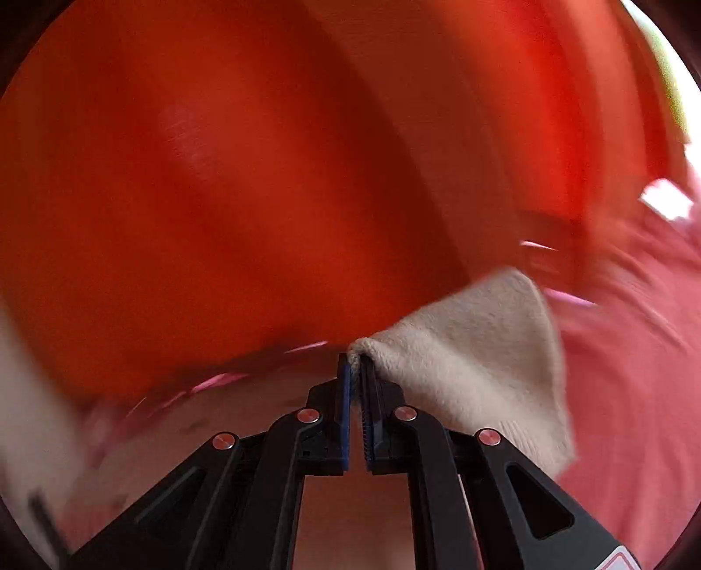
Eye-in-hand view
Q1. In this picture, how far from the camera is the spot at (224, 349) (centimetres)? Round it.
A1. 38

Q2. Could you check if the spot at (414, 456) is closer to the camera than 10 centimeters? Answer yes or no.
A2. yes

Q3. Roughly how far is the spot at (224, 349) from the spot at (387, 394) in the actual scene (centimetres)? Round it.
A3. 36

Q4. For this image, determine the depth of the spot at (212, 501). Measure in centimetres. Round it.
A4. 4

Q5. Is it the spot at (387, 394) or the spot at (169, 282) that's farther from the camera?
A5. spot at (169, 282)

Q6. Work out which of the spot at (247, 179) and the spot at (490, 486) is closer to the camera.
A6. spot at (490, 486)

